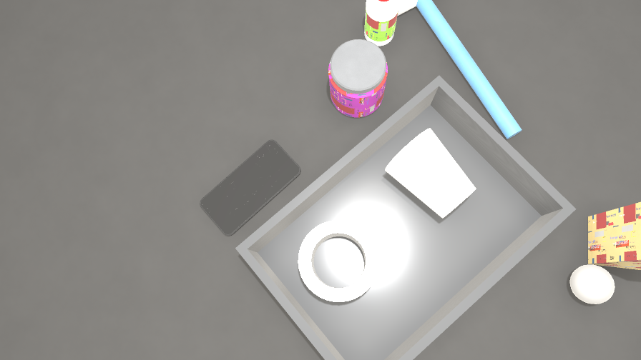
Q1. Checking: how far is the jar located at 358,78 from the cup located at 431,173? Roughly is fine.
A1. Straight line: 17 centimeters.

Q2. I'm wondering how far the surface at 419,205 is from the ball located at 591,284. Roughly is fine.
A2. Approximately 25 centimeters.

Q3. What is the direct line distance between the surface at 104,283 and the surface at 92,133? Roughly is fine.
A3. They're about 25 centimeters apart.

Q4. what is distance of the cup located at 431,173 to the camera
Roughly is fine.
A4. 63 centimeters, roughly.

Q5. The jar located at 358,78 and the surface at 92,133: which is further from the camera?
A5. The surface at 92,133 is deeper.

Q6. How far is the ball located at 591,284 from where the picture was taken? Roughly is fine.
A6. That's 62 centimeters.

Q7. What's the 3D distance the surface at 472,85 to the surface at 358,331? Roughly is fine.
A7. Estimated: 41 centimeters.

Q8. For this image, determine the depth of the surface at 358,331. Roughly is fine.
A8. Close to 67 centimeters.

